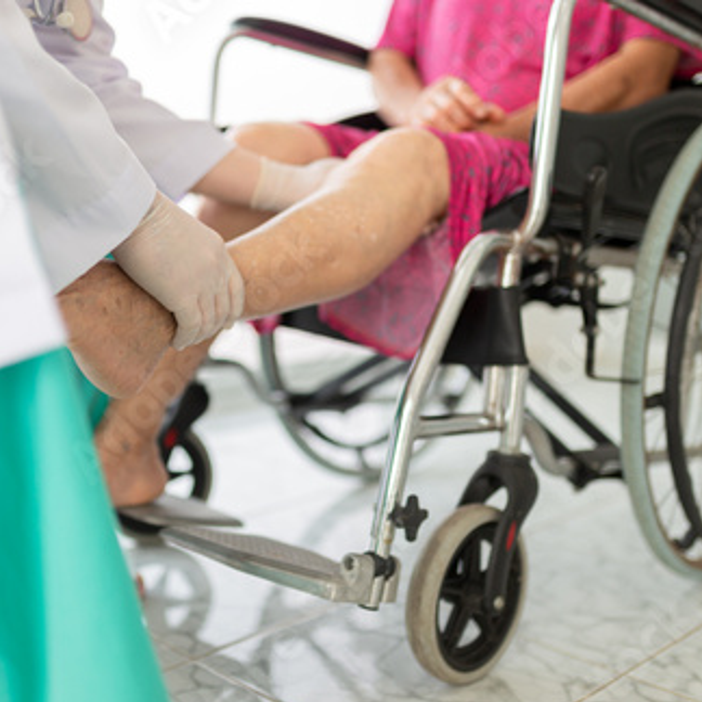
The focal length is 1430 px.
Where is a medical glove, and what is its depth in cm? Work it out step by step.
Position in the image: (185, 271)
Endpoints: (146, 215), (224, 328)
Size in the image = √((224 − 146)² + (328 − 215)²) = 137 px
True size ≈ 11.3 cm
Distance = focal length × true size / size in the image = 1430 × 11.3 / 137 = 117.9 cm
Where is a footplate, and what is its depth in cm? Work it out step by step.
Position in the image: (289, 564)
Endpoints: (161, 534), (395, 590)
Size in the image = √((395 − 161)² + (590 − 534)²) = 241 px
True size ≈ 25.4 cm
Distance = focal length × true size / size in the image = 1430 × 25.4 / 241 = 150.7 cm
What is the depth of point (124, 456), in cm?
173.8
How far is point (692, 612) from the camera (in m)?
1.859
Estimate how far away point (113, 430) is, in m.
1.695
